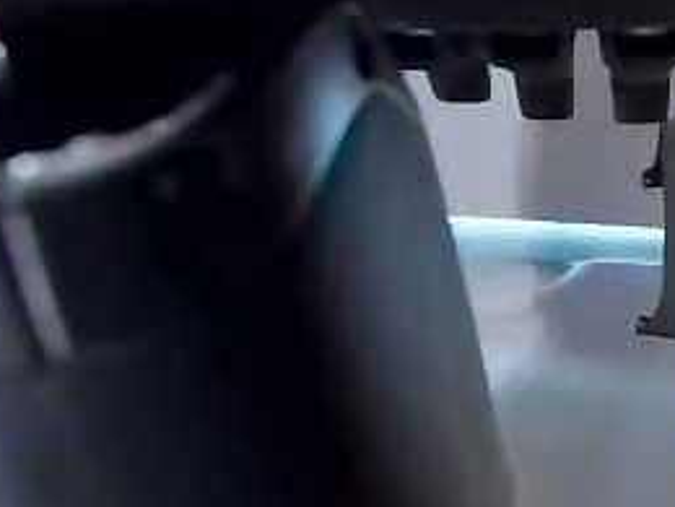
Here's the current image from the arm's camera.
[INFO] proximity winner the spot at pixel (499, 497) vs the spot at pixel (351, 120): spot at pixel (351, 120)
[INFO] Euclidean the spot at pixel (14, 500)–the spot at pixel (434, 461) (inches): 1.2
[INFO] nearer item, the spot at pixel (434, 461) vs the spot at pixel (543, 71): spot at pixel (434, 461)
